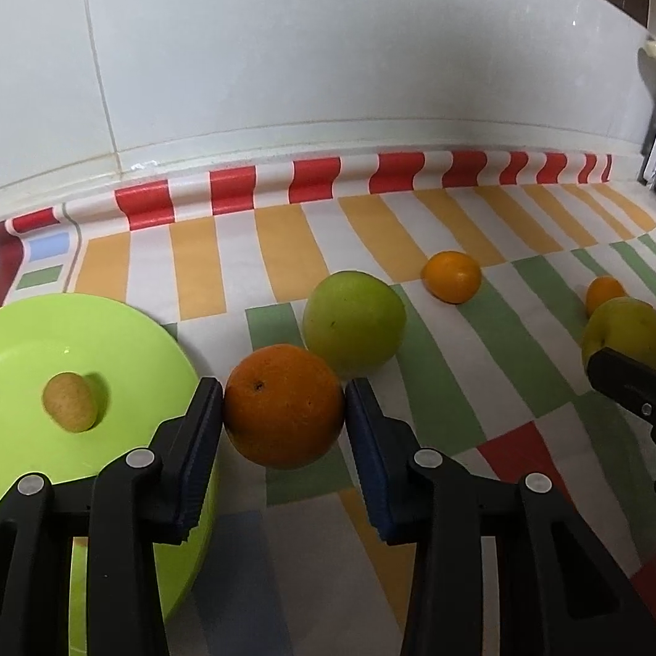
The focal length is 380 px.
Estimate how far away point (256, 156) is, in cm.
28.6
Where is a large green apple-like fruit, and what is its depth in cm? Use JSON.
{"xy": [355, 321], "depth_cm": 16.4}
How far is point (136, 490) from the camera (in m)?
0.066
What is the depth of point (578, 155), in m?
0.329
